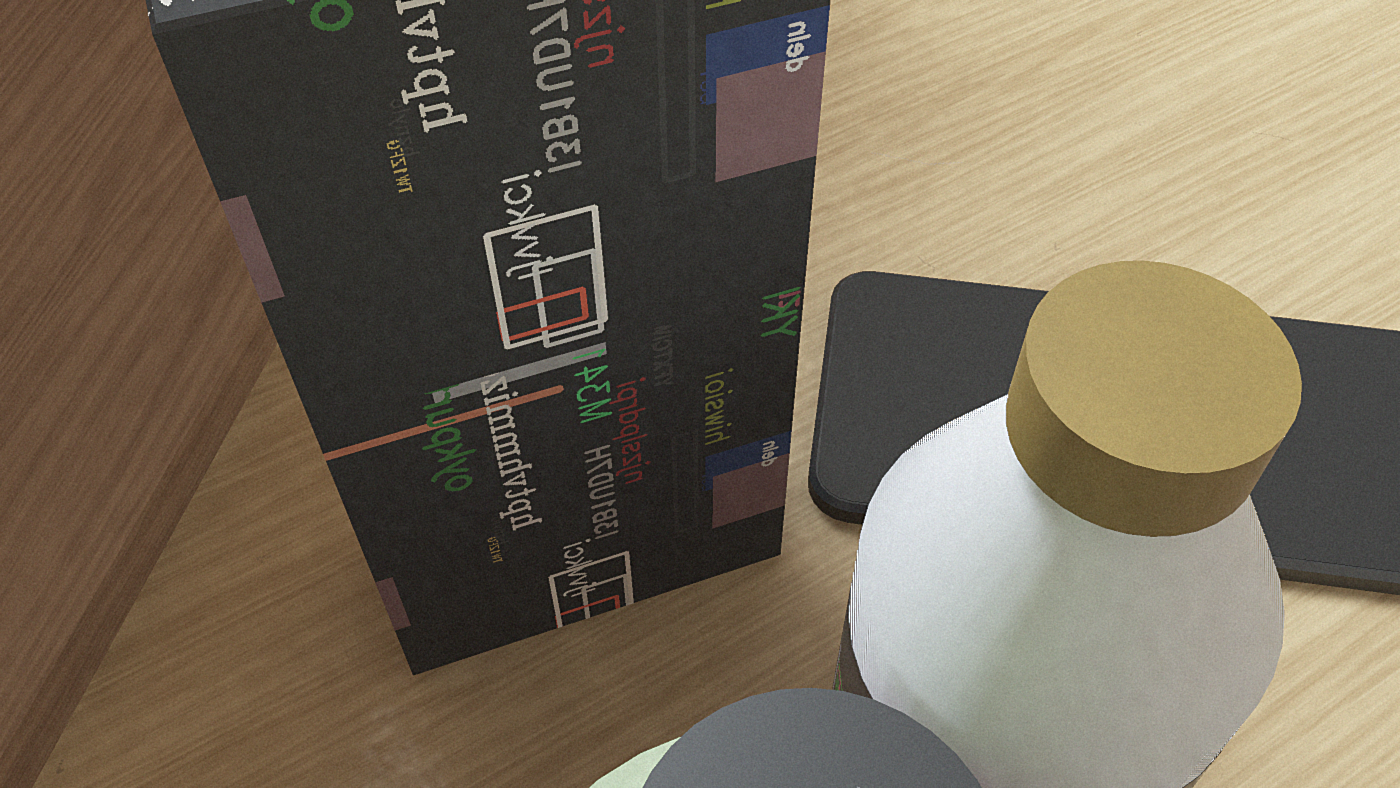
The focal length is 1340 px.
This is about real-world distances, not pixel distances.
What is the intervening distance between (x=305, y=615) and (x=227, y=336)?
0.076 m

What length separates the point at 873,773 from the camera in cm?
10.7

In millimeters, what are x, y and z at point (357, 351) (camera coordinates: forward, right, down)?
(210, -54, -7)

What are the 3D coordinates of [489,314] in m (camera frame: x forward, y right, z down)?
(0.214, -0.034, -0.013)

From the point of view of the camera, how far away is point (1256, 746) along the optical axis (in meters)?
0.287

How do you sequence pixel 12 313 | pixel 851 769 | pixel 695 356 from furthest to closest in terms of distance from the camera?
pixel 12 313 → pixel 695 356 → pixel 851 769

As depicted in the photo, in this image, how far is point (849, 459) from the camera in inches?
12.65

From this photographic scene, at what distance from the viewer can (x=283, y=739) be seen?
0.288 meters

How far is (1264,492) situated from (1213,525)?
0.174 meters

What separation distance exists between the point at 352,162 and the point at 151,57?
0.256 m

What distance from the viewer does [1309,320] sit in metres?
0.348

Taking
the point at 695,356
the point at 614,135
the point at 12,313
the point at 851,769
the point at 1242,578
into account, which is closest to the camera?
the point at 851,769

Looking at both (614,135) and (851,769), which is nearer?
(851,769)

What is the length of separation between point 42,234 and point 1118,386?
1.004ft

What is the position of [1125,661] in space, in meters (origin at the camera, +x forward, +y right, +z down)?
(0.162, 0.052, 0.032)

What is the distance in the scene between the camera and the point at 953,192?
1.267ft

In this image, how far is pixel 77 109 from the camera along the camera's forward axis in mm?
385

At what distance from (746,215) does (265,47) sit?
0.271ft

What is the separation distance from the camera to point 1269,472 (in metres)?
0.319

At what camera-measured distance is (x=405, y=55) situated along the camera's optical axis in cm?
17.1

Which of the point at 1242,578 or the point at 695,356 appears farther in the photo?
the point at 695,356

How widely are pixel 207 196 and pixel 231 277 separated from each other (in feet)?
0.105

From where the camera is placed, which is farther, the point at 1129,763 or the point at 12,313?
the point at 12,313
